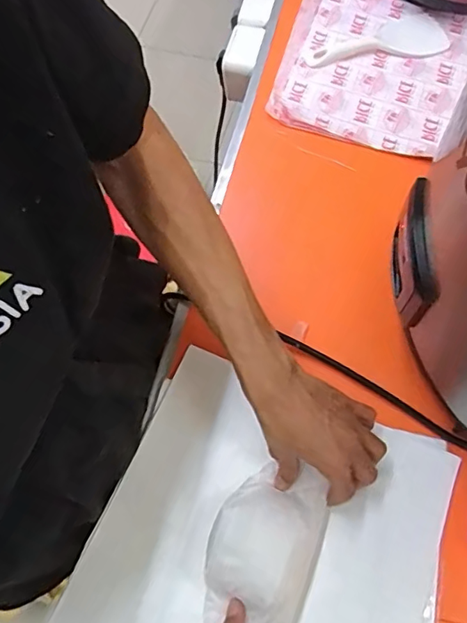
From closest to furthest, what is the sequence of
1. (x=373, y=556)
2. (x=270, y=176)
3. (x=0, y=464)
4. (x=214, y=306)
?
(x=0, y=464) < (x=214, y=306) < (x=373, y=556) < (x=270, y=176)

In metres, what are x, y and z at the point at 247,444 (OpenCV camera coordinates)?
(0.017, 0.115, 0.485)

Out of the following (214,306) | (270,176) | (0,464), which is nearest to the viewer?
(0,464)

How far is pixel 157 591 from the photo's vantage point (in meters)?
0.462

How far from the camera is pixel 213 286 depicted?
1.234ft

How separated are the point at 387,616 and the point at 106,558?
23.4 cm

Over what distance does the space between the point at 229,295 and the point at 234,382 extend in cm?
14.0

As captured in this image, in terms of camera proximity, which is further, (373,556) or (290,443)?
(373,556)

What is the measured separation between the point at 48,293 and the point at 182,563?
267 mm

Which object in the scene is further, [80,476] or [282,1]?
[282,1]

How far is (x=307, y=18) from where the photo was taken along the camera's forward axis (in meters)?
0.636

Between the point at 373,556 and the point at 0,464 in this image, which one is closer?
the point at 0,464

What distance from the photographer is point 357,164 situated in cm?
57.1

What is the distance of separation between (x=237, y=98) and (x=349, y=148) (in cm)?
18.9

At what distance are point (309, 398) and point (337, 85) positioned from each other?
409 mm

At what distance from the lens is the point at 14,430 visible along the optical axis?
342 millimetres

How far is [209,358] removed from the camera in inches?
20.05

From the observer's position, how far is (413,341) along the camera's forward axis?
0.449 m

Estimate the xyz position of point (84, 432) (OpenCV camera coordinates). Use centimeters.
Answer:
(-10.4, 8.3, 40.2)

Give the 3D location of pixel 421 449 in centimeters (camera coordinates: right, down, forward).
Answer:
(17.5, 12.2, 47.1)

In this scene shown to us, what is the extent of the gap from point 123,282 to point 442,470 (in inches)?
12.93

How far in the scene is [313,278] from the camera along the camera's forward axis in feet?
2.154

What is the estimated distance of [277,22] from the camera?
63.6 cm
